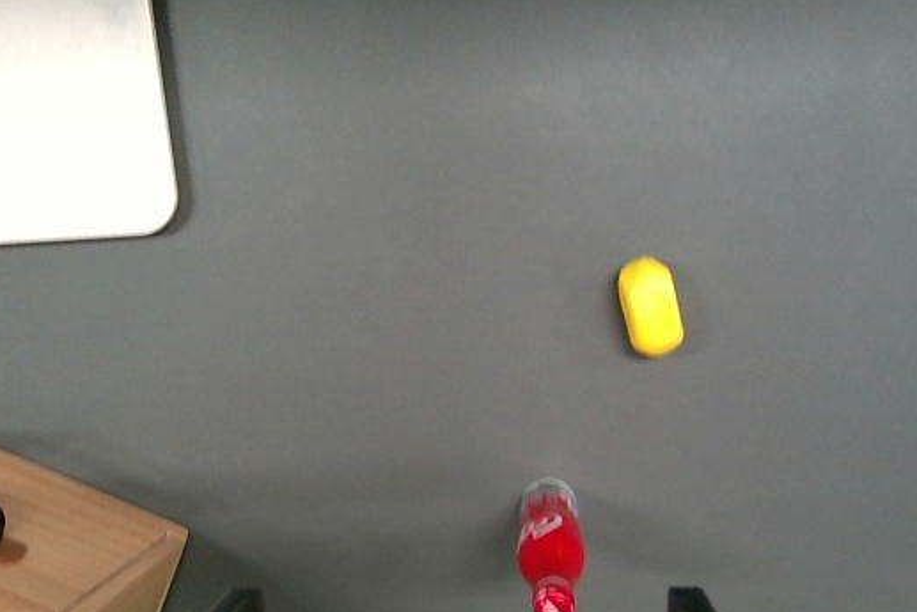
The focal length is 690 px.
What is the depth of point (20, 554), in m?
0.52
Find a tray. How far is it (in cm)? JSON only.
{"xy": [34, 102], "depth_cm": 58.0}
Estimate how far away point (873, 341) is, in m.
0.60
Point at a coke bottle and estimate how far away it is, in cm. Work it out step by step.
Position in the image: (550, 554)
Endpoints: (517, 555), (586, 555)
Size in the image = 586 - 517 = 69 px
Real size ≈ 5.2 cm
Distance from the camera = focal length * real size / size in the image = 690 * 5.2 / 69 = 52.0 cm
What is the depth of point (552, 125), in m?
0.57
